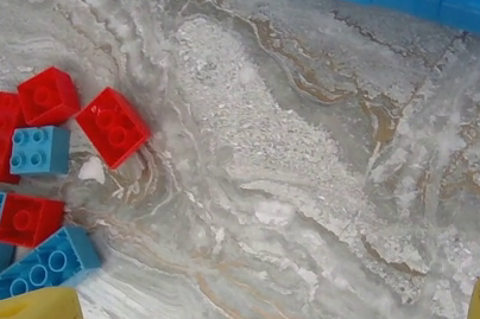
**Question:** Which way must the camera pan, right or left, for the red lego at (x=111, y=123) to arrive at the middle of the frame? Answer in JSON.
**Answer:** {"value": "left"}

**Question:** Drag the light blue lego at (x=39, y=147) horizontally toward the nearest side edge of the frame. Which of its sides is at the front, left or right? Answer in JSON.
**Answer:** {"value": "left"}

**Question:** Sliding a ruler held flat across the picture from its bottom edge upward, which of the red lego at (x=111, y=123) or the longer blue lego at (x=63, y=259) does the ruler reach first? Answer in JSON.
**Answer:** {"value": "the longer blue lego"}

